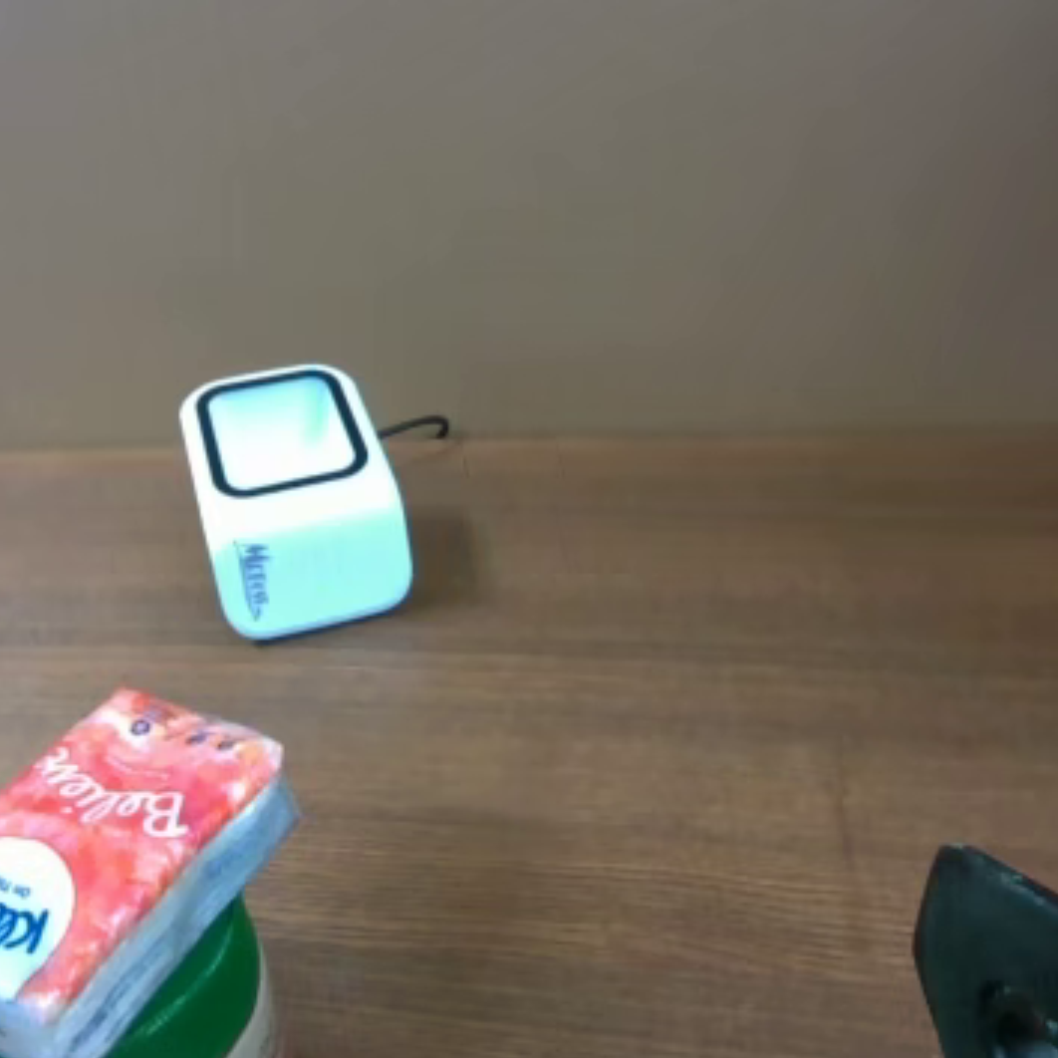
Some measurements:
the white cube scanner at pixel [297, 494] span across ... 0.087 meters
